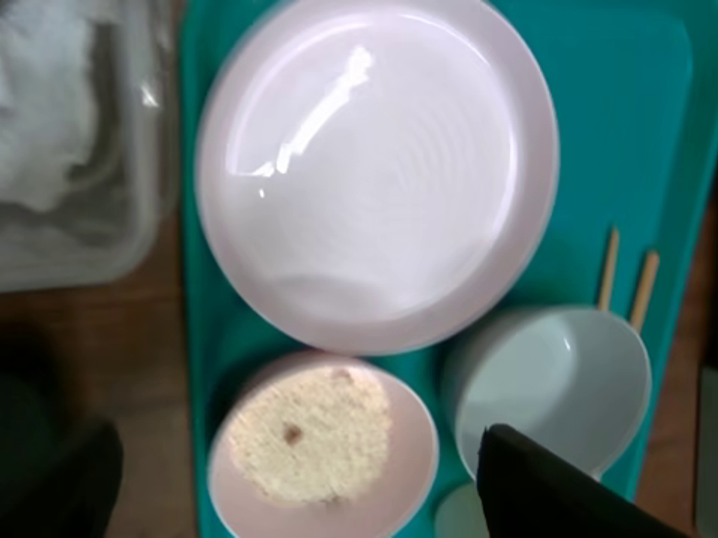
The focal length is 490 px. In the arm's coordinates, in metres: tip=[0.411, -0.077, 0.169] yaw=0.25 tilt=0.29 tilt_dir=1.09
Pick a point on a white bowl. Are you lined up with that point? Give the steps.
White bowl: at (379, 142)
Where the gripper would land: (240, 262)
Gap right in the picture ≈ 0.073 m
Gap up in the picture ≈ 0.060 m
Picture right, in the arm's axes = (cos(yaw), sin(yaw)) = (cos(0.25), sin(0.25)) = (0.969, 0.247)
Picture up, in the arm's axes = (-sin(yaw), cos(yaw)) = (-0.247, 0.969)
Move = gap right × picture right + gap up × picture up = 0.073 × (0.969, 0.247) + 0.060 × (-0.247, 0.969) = (0.056, 0.076) m
Goal = tip + move = (0.411, -0.077) + (0.056, 0.076) = (0.467, -0.001) m
Length of the move = √(0.056² + 0.076²) = 0.094 m
Lined up (within 0.02 m)? 0.094 ≥ 0.02, so no
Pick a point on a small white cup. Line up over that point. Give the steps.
Small white cup: at (548, 371)
Where the gripper would land: (240, 262)
Gap right in the picture ≈ 0.198 m
Gap up in the picture ≈ -0.082 m
Picture right, in the arm's axes = (cos(yaw), sin(yaw)) = (cos(0.25), sin(0.25)) = (0.969, 0.247)
Picture up, in the arm's axes = (-sin(yaw), cos(yaw)) = (-0.247, 0.969)
Move = gap right × picture right + gap up × picture up = 0.198 × (0.969, 0.247) + (-0.082) × (-0.247, 0.969) = (0.212, -0.031) m
Goal = tip + move = (0.411, -0.077) + (0.212, -0.031) = (0.623, -0.108) m
Length of the move = √(0.212² + (-0.031)²) = 0.214 m
Lined up before moving (within 0.02 m)? 0.214 ≥ 0.02, so no
